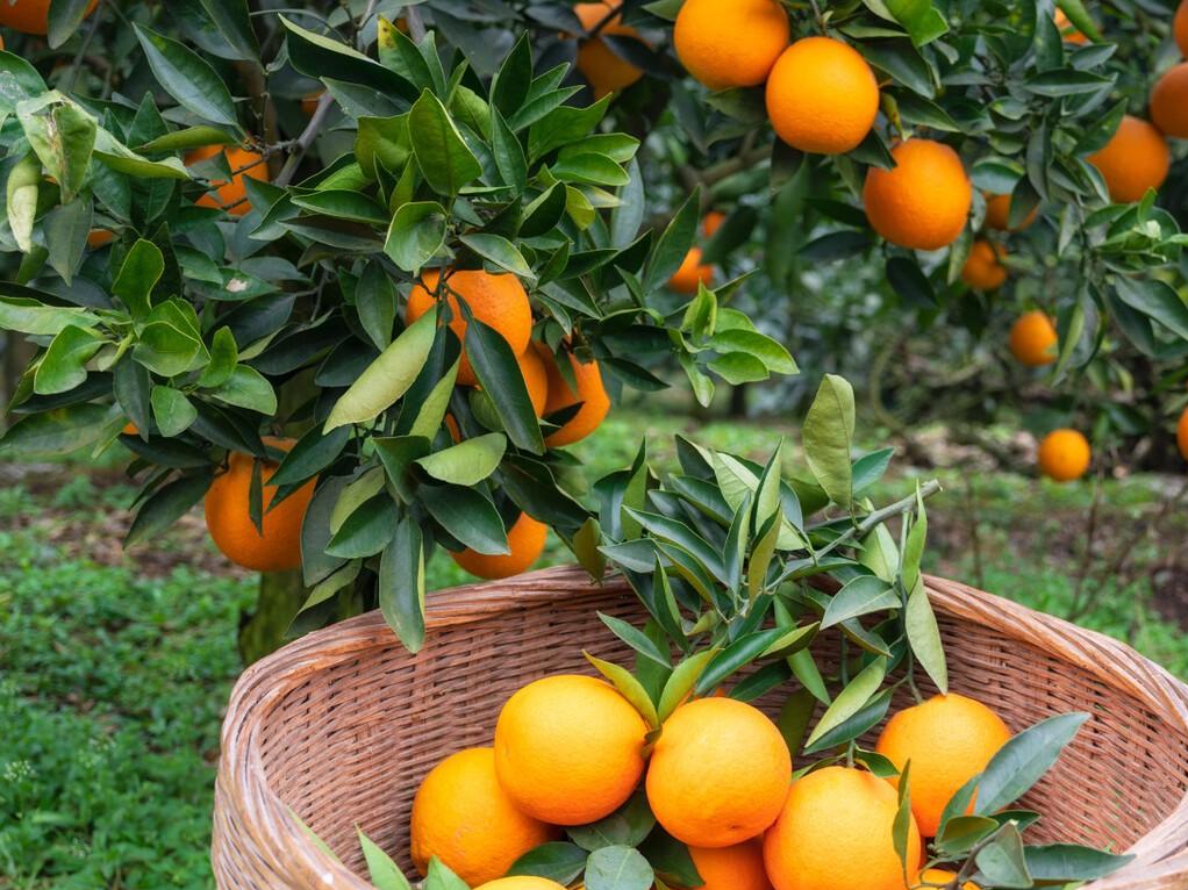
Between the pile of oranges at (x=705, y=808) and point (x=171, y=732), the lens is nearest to the pile of oranges at (x=705, y=808).
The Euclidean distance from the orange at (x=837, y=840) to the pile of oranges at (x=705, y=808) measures 8cm.
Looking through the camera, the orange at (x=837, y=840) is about 107cm away.
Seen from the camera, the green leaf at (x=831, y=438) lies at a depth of 119cm.
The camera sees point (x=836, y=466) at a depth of 120cm.
